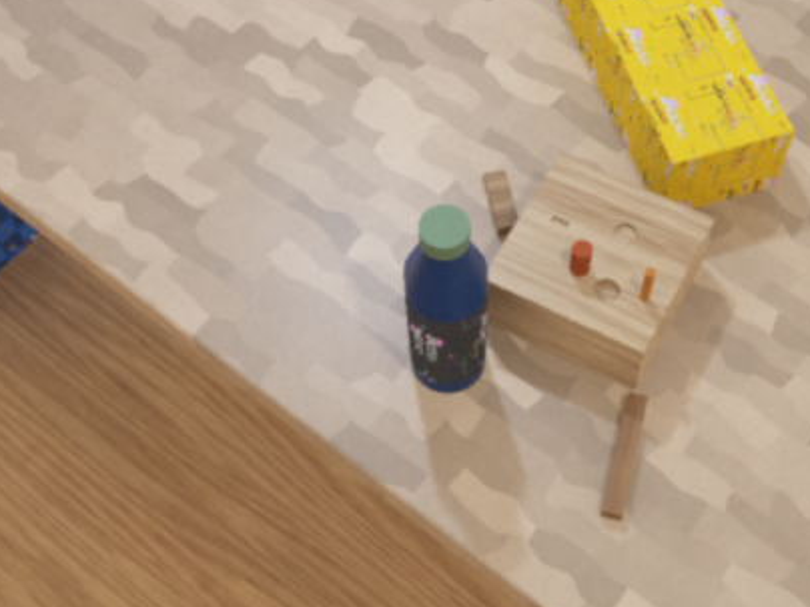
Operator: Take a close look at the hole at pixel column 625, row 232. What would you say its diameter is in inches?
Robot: ~0.6 inches
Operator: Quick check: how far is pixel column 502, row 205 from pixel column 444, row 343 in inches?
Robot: ~6.4 inches
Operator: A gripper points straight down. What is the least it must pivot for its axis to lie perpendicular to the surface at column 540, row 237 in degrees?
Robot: ~0°
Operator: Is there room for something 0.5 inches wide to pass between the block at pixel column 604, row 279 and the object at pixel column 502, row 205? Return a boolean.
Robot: false
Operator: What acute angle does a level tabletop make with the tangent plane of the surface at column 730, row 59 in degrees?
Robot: ~0°
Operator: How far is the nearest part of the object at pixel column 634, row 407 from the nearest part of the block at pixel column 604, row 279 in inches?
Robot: ~0.2 inches
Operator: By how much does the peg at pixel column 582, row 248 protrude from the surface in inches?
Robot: ~0.9 inches
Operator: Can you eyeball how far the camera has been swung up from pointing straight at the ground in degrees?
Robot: ~30°
